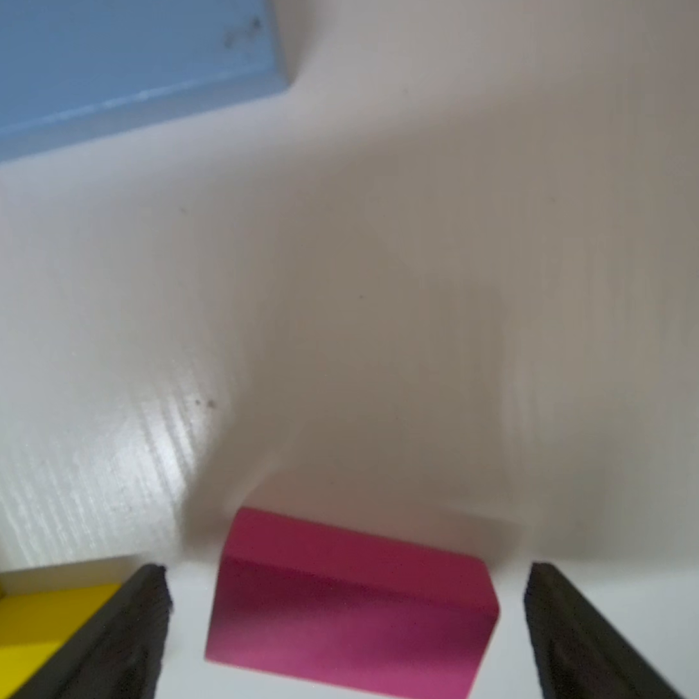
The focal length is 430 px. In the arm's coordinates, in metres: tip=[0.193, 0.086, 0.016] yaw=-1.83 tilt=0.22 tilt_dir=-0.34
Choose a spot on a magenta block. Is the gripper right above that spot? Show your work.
Magenta block: at (351, 612)
Spot straight below the gripper: (342, 598)
Error right in the image ≈ 0.002 m
Error up in the image ≈ 0.000 m
Image right, in the arm's axes = (cos(yaw), sin(yaw)) = (cos(-1.83), sin(-1.83)) = (-0.256, -0.967)
Image up, in the arm's axes = (-sin(yaw), cos(yaw)) = (0.967, -0.256)
Move = error right · image right + error up · image up = 0.002 · (-0.256, -0.967) + 0.000 · (0.967, -0.256) = (-0.001, -0.002) m
Target = tip + move = (0.193, 0.086) + (-0.001, -0.002) = (0.192, 0.084) m
Distance to move = √((-0.001)² + (-0.002)²) = 0.002 m
Lined up (within 0.02 m)? 0.002 < 0.02, so yes
